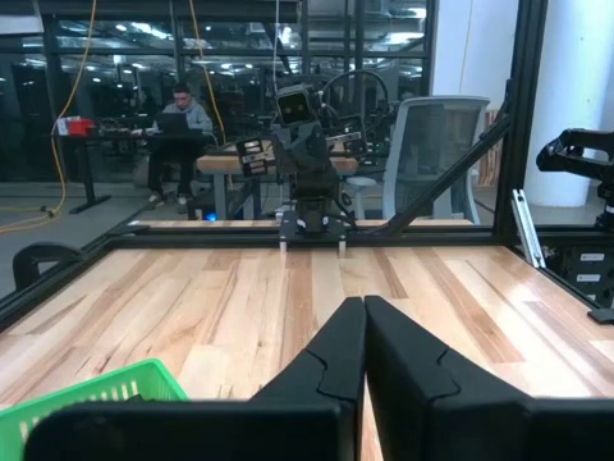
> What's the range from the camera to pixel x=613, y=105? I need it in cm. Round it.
about 360 centimetres
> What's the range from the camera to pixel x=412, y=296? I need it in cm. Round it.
about 57 centimetres
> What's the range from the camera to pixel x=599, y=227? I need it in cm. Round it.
about 80 centimetres
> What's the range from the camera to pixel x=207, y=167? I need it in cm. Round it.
about 190 centimetres
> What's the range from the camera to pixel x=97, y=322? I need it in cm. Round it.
about 51 centimetres
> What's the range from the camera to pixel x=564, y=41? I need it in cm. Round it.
about 329 centimetres
